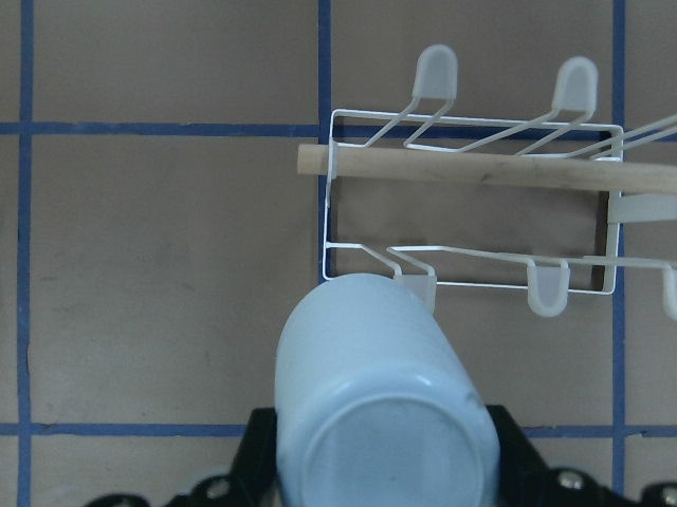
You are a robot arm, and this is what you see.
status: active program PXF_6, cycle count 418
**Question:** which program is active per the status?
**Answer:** The active program is PXF_6.

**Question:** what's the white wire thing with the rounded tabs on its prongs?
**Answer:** It looks like a small wire rack with plastic-tipped prongs.

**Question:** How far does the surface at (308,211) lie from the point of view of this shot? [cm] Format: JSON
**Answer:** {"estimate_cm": 39.2}

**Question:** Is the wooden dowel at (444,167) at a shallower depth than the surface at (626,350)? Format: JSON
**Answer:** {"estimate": true}

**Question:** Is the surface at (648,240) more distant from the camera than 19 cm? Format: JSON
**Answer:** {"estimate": true}

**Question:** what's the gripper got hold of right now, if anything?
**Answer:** a smooth, pale rounded object

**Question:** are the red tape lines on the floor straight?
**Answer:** they look straight, but the tape is blue

